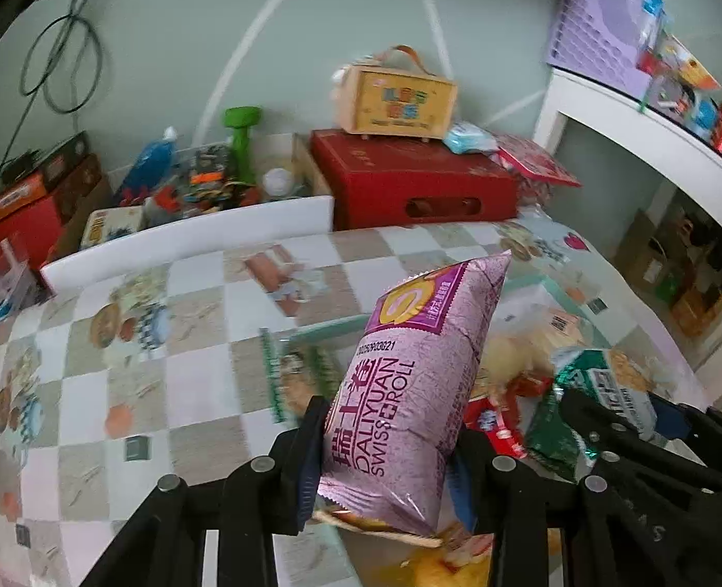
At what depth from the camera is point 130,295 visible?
265 millimetres

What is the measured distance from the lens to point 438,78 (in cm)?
47.7

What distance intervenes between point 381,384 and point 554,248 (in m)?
0.43

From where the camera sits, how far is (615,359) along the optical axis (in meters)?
0.13

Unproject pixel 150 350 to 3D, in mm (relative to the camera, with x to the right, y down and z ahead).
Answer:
(-185, 45, 232)

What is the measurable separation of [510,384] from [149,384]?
0.29m

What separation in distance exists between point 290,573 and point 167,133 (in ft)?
1.95

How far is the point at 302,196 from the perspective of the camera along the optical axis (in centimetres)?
48.1

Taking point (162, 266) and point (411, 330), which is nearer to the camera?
point (411, 330)

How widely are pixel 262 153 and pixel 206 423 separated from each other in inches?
20.80

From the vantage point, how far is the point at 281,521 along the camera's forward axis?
5.9 cm

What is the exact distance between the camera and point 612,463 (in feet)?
0.22

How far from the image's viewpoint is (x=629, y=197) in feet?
3.45

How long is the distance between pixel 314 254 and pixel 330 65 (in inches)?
17.01

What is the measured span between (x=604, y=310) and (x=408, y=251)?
25.5 centimetres

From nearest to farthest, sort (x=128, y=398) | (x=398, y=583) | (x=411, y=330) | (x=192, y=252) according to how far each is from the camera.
(x=411, y=330) < (x=398, y=583) < (x=128, y=398) < (x=192, y=252)

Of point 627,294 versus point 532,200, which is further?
point 532,200

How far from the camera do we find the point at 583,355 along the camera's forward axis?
137 millimetres

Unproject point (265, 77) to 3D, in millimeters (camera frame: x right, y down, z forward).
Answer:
(-181, -406, 477)

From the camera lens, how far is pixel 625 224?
1.19 meters

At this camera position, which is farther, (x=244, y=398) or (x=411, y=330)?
(x=244, y=398)

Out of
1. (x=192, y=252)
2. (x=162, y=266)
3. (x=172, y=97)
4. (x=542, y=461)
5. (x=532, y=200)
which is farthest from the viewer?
(x=532, y=200)

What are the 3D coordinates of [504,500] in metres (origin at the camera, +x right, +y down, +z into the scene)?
(0.034, 0.049, 0.059)
